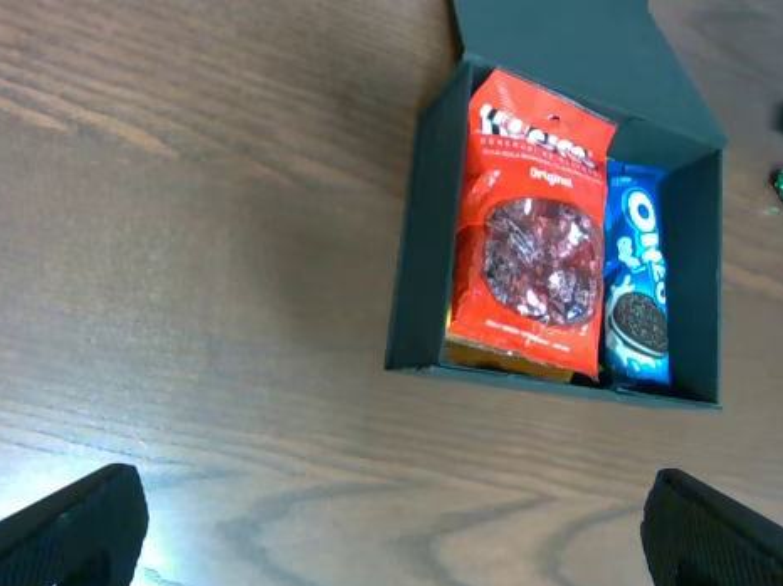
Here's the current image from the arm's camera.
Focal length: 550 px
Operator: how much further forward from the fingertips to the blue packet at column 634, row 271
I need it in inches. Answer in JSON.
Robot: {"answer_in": 11.0}
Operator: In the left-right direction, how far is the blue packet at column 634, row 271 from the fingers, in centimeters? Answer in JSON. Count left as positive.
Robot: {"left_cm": -16.9}
